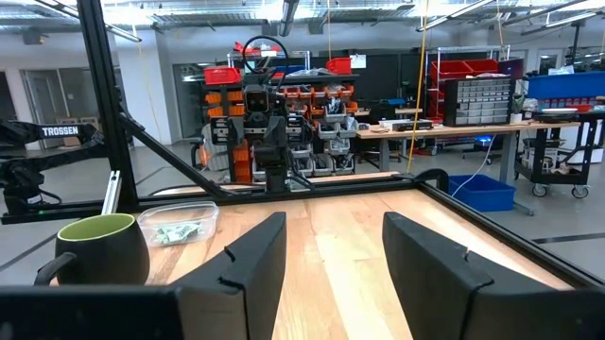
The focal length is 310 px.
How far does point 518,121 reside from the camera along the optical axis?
2.572 metres

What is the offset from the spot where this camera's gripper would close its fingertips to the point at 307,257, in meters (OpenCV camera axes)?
(-0.004, 0.121, 0.385)

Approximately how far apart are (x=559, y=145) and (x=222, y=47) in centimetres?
494.5

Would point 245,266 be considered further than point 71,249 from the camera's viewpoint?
No

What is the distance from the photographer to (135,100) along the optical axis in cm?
528.3

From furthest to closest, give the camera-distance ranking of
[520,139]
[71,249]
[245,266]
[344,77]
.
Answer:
1. [520,139]
2. [344,77]
3. [71,249]
4. [245,266]

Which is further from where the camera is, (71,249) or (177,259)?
(177,259)

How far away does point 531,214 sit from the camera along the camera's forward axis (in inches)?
97.35

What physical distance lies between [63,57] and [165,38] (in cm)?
162.6

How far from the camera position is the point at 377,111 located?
3570mm

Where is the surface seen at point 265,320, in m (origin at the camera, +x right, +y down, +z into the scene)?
(-0.010, 0.038, 0.076)

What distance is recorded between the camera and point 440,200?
27.25 inches

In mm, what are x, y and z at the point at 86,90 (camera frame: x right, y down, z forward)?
(-3652, -1359, 5092)

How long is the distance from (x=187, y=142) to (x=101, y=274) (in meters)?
5.378

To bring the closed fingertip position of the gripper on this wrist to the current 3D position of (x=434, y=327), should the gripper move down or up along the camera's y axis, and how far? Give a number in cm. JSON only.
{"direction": "down", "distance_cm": 1.9}

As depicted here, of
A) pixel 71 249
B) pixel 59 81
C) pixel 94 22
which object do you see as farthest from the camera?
pixel 59 81

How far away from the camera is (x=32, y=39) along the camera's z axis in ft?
15.824

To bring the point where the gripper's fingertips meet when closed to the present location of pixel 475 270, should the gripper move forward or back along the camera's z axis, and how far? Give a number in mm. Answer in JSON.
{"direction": "back", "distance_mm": 45}

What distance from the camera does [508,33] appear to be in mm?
5112

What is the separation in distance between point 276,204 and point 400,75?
4.168 m

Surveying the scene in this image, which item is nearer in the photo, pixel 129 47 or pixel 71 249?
pixel 71 249

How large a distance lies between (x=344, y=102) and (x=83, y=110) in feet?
16.251

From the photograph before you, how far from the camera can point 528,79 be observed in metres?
2.622

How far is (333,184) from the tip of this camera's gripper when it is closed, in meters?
0.714

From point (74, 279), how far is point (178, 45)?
225.83 inches

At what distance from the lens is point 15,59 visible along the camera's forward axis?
4833 mm

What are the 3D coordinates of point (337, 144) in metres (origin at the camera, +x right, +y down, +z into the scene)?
(0.259, -0.204, 2.405)
